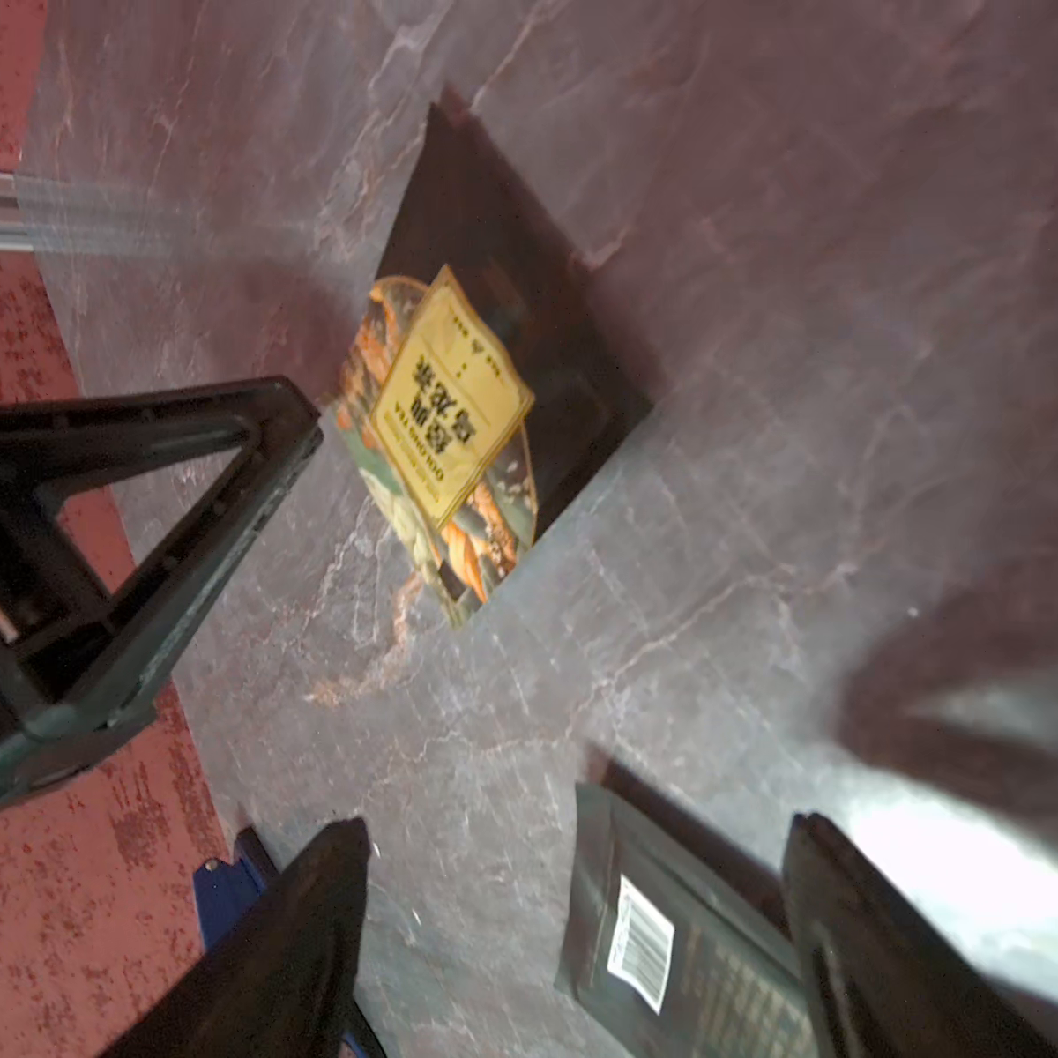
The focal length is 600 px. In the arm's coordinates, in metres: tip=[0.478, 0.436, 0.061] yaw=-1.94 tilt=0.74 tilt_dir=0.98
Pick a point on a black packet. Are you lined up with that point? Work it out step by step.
Black packet: pixel (734, 1011)
Spot straight below the gripper: (707, 726)
Gap right in the image ≈ 0.012 m
Gap up in the image ≈ -0.068 m
Image right, in the arm's axes = (cos(yaw), sin(yaw)) = (cos(-1.94), sin(-1.94)) = (-0.361, -0.933)
Image up, in the arm's axes = (-sin(yaw), cos(yaw)) = (0.933, -0.361)
Move = gap right · image right + gap up · image up = 0.012 · (-0.361, -0.933) + (-0.068) · (0.933, -0.361) = (-0.068, 0.013) m
Target = tip + move = (0.478, 0.436) + (-0.068, 0.013) = (0.410, 0.449) m
Distance to move = √((-0.068)² + 0.013²) = 0.069 m
Lined up (within 0.02 m)? 0.069 ≥ 0.02, so no
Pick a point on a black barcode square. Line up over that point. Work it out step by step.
Black barcode square: pixel (641, 949)
Spot straight below the gripper: (707, 726)
Gap right in the image ≈ -0.012 m
Gap up in the image ≈ -0.070 m
Image right, in the arm's axes = (cos(yaw), sin(yaw)) = (cos(-1.94), sin(-1.94)) = (-0.361, -0.933)
Image up, in the arm's axes = (-sin(yaw), cos(yaw)) = (0.933, -0.361)
Move = gap right · image right + gap up · image up = -0.012 · (-0.361, -0.933) + (-0.070) · (0.933, -0.361) = (-0.061, 0.036) m
Target = tip + move = (0.478, 0.436) + (-0.061, 0.036) = (0.417, 0.472) m
Distance to move = √((-0.061)² + 0.036²) = 0.071 m
Lined up before moving (within 0.02 m)? 0.071 ≥ 0.02, so no
